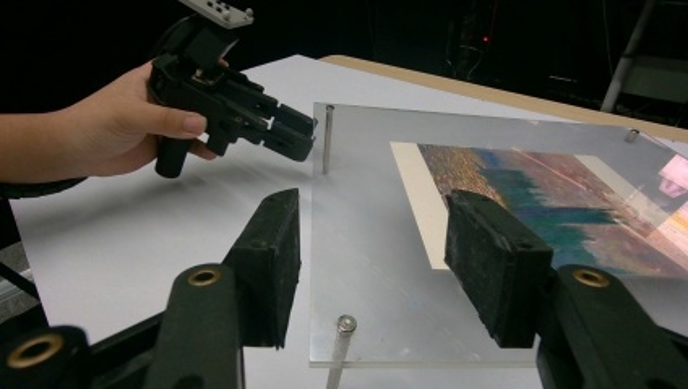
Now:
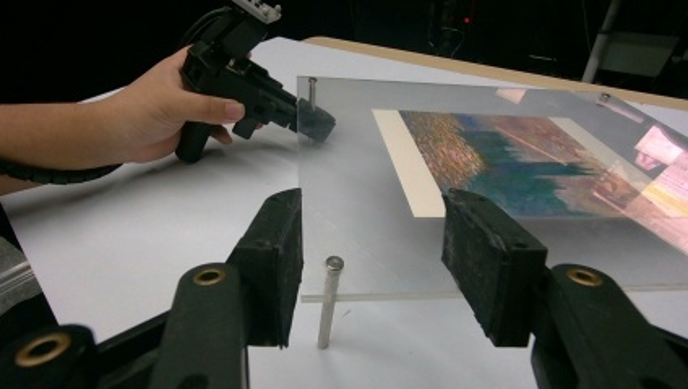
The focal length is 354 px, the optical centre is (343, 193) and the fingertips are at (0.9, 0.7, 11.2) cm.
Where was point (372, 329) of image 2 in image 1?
[381, 383]
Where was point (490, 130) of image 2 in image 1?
[513, 168]
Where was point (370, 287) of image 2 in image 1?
[382, 354]
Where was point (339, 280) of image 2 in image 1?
[349, 344]
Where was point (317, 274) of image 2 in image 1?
[327, 336]
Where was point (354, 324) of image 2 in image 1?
[363, 381]
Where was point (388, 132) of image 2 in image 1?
[406, 168]
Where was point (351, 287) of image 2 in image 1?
[362, 353]
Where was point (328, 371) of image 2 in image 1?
out of view
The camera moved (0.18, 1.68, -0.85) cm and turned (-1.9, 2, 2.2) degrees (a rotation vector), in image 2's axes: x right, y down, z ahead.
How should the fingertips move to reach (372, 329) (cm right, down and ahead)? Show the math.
Match in image 1: (381, 383)
Lens distortion: small
Corrected for the turn = (381, 383) rotated by (1.9, -2, -2.2) degrees = (375, 366)
Parallax in y = 366 - 329 = 37 px
Pixels from centre = 366 - 193 = 173 px
Depth = (focal length * move down - pixels from centre * move ahead) / parallax = (354 * 1.68 - 173 * (-0.85)) / 37 = (594.72 - (-147.05)) / 37 = 741.77 / 37 = 20.0 cm
Right of the camera = (x - centre x) * depth / focal length = (372 - 343) * 20.0 / 354 = 1.6 cm
Down from the camera = (y - centre y) * depth / focal length = (329 - 193) * 20.0 / 354 = 7.7 cm
Offset = (right, down, depth) - fingertips = (1.6, 7.7, 20.0) - (0.9, 0.7, 11.2) = (0.7, 7.0, 8.8) cm
If I closed now, would that point be between the fingertips? no
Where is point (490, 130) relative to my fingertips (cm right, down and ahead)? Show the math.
Match in image 1: (513, 168)
Lens distortion: small
Corrected for the turn = (513, 168) rotated by (1.9, -2, -2.2) degrees = (497, 150)
Parallax in y = 150 - 130 = 20 px
Pixels from centre = 150 - 193 = -43 px
Depth = (focal length * move down - pixels from centre * move ahead) / parallax = (354 * 1.68 - (-43) * (-0.85)) / 20 = (594.72 - 36.55) / 20 = 558.17 / 20 = 27.9 cm
Right of the camera = (x - centre x) * depth / focal length = (490 - 343) * 27.9 / 354 = 11.6 cm
Down from the camera = (y - centre y) * depth / focal length = (130 - 193) * 27.9 / 354 = -5.0 cm
Offset = (right, down, depth) - fingertips = (11.6, -5.0, 27.9) - (0.9, 0.7, 11.2) = (10.7, -5.7, 16.7) cm
If I closed now, would that point be between the fingertips? no
